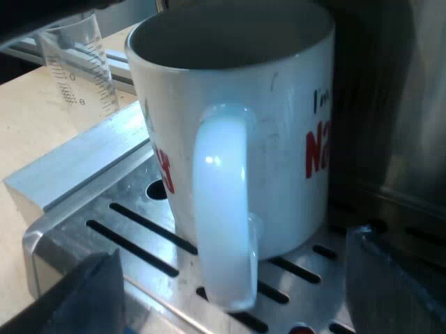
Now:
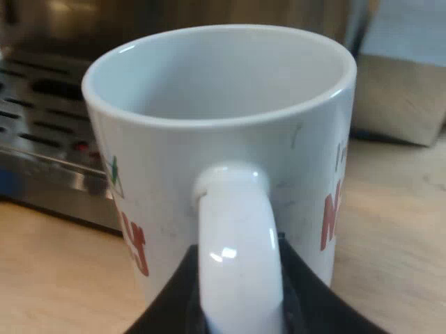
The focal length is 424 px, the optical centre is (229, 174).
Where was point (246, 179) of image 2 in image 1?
moved
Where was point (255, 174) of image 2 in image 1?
moved
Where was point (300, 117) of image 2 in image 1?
moved
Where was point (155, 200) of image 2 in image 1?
moved
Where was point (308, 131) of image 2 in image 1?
moved
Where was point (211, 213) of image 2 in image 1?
moved
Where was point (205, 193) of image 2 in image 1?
moved
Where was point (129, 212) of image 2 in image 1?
moved
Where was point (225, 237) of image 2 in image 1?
moved
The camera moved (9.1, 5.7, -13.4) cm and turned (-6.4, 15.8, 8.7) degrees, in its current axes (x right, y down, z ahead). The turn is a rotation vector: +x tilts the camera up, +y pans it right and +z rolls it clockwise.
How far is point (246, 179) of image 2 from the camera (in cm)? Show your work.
Same point in image 1: it moved, so can't triangulate
Depth by eye ≈ 10.5 cm
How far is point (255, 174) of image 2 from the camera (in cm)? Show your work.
Same point in image 1: it moved, so can't triangulate
Depth by eye ≈ 10.8 cm
